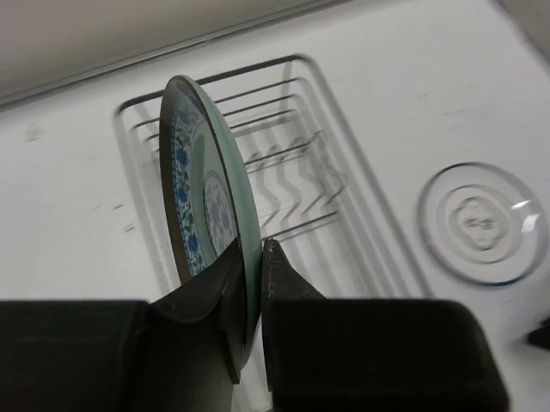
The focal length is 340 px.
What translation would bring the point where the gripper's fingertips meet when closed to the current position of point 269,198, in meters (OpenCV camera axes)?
(0.007, -0.032, 0.332)

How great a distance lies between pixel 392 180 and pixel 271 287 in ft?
1.495

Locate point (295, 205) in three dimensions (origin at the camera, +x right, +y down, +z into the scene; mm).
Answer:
(38, -5, 481)

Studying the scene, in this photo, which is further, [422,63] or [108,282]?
[422,63]

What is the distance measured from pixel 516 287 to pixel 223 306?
1.743 feet

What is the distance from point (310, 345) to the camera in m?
0.031

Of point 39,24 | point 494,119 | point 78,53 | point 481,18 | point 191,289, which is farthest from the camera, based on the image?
point 481,18

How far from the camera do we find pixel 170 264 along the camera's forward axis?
0.448 meters

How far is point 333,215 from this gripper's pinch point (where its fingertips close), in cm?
34.4

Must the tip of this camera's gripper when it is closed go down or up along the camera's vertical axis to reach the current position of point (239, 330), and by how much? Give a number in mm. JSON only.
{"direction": "down", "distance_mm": 23}

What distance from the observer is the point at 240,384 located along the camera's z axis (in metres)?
0.410

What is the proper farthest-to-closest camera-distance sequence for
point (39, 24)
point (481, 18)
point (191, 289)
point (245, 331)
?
point (481, 18) > point (39, 24) > point (245, 331) > point (191, 289)

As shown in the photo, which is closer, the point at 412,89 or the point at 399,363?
the point at 399,363

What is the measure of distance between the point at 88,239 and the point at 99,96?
22.7 cm

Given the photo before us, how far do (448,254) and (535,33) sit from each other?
1.675 feet

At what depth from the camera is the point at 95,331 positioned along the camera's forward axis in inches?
1.26

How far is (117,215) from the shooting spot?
46.3 centimetres

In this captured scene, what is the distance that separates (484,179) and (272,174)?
32.2 centimetres

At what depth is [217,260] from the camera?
0.369 ft

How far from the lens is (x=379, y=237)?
0.474m

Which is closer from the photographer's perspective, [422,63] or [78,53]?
[78,53]

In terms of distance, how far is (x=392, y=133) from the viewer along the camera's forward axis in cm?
52.5

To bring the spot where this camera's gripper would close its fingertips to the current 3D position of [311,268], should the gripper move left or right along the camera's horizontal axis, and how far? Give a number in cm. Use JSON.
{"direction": "right", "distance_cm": 6.3}

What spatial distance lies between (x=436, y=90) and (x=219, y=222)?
495 millimetres

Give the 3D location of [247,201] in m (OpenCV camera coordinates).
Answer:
(-0.007, -0.003, 0.124)

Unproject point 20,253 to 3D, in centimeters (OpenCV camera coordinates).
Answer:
(-32.8, 5.9, 44.1)

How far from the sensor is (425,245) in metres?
0.474
